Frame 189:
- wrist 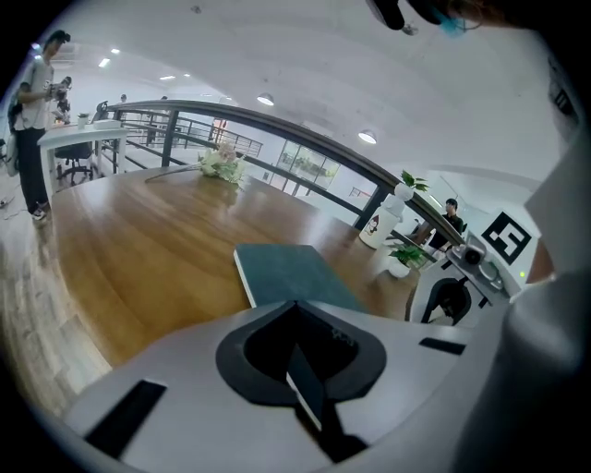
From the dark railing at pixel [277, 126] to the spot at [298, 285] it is 27.0 inches.
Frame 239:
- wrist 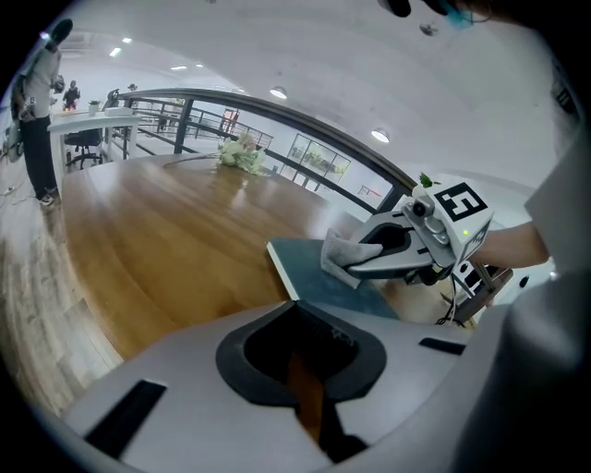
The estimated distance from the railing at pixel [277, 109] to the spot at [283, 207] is 22.7 inches.
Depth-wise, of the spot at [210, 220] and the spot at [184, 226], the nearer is the spot at [184, 226].
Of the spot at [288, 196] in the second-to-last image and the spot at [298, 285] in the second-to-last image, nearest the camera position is the spot at [298, 285] in the second-to-last image.
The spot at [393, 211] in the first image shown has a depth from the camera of 15.1 inches.
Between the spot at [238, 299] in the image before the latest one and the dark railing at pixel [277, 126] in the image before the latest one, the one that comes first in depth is the spot at [238, 299] in the image before the latest one.
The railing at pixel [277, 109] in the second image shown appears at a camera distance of 20.6 inches.
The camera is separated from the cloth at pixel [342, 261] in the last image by 6.0 inches.
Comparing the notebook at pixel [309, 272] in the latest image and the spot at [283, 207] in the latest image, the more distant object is the spot at [283, 207] in the latest image.
